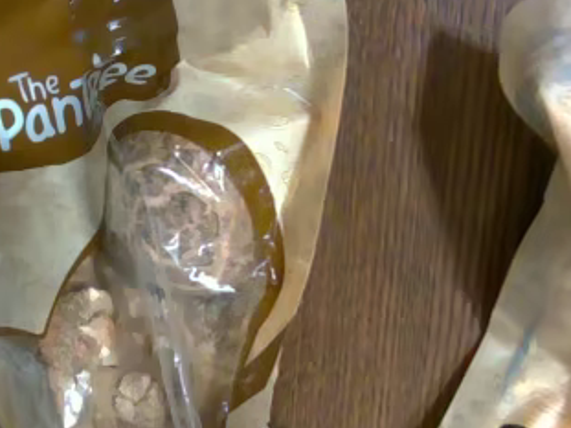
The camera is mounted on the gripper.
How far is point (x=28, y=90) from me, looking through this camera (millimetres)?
The depth is 152 mm.
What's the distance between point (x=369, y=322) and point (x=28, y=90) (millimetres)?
roughly 111 mm
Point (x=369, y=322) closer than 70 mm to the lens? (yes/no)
No
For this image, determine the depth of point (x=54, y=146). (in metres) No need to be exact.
Roughly 0.15 m from the viewpoint.
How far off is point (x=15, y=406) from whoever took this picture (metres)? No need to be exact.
0.13 m.
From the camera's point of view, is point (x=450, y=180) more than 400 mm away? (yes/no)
No
